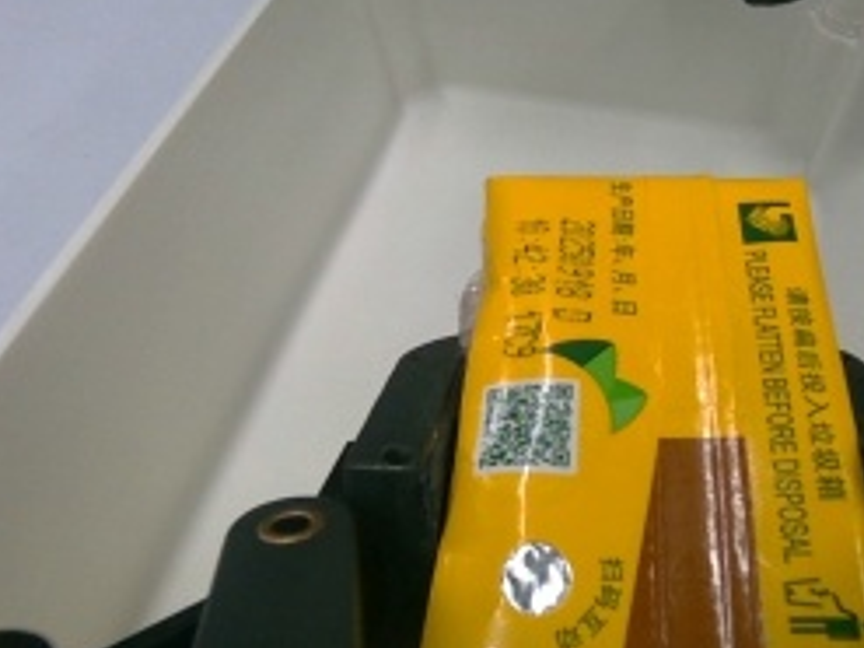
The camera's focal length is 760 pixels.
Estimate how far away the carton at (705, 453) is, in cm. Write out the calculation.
Actual size ≈ 4.3 cm
Opposite edges: (456, 450), (855, 456)
Size in the image = √((855 − 456)² + (456 − 450)²) = 399 px
Distance = focal length × actual size ÷ size in the image = 760 × 4.3 ÷ 399 = 8.2 cm
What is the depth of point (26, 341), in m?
0.17
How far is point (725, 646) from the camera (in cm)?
7.0
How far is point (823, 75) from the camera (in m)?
0.26
